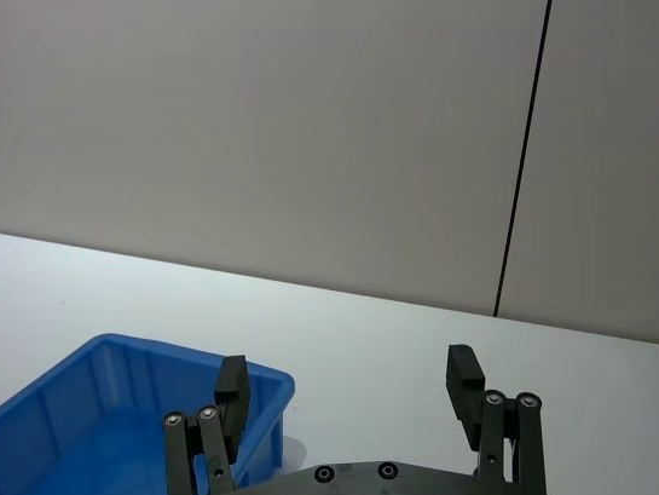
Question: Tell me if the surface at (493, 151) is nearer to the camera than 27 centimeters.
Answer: no

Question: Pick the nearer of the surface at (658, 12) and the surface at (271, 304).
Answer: the surface at (658, 12)

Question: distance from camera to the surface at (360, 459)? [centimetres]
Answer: 37.4 centimeters

